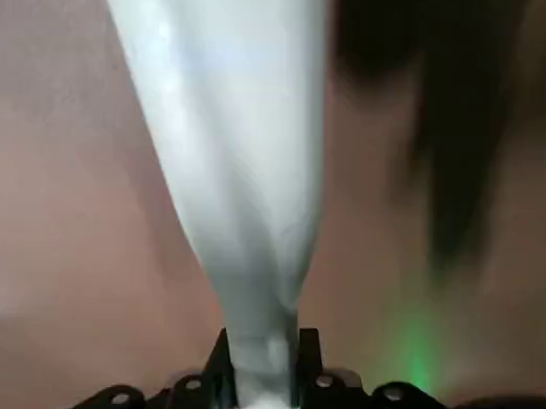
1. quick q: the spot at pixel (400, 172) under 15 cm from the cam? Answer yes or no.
no
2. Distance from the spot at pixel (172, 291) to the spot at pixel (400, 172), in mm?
around 187 mm
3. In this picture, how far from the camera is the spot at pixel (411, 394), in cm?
around 9.9 cm
